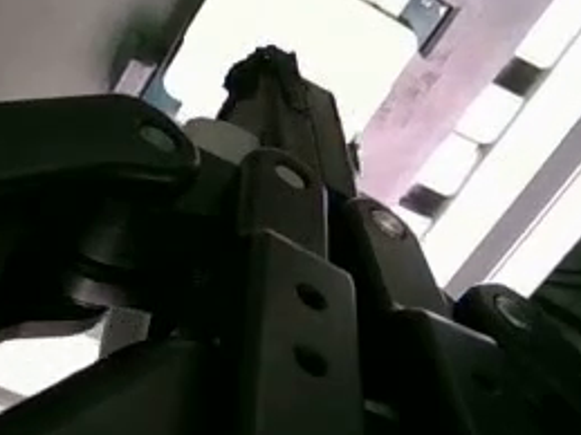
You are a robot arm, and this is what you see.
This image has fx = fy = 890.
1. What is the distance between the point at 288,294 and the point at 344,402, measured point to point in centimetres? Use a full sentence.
The vector from the point at 288,294 to the point at 344,402 has a length of 1.5 cm.
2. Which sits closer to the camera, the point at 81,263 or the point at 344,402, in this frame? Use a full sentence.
The point at 81,263 and the point at 344,402 differ in depth, and the closer of them is the point at 344,402.
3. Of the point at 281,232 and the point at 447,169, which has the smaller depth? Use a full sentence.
In this photo, of the point at 281,232 and the point at 447,169, the one closer to the camera is the point at 281,232.
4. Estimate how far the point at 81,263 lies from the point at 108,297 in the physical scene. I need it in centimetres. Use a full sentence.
From the point at 108,297 to the point at 81,263 it is 0.6 cm.
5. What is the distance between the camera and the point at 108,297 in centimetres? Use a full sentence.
The photo places the point at 108,297 at a depth of 11.2 cm.
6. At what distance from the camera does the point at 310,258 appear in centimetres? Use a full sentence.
The point at 310,258 lies at roughly 10.4 cm from the camera.
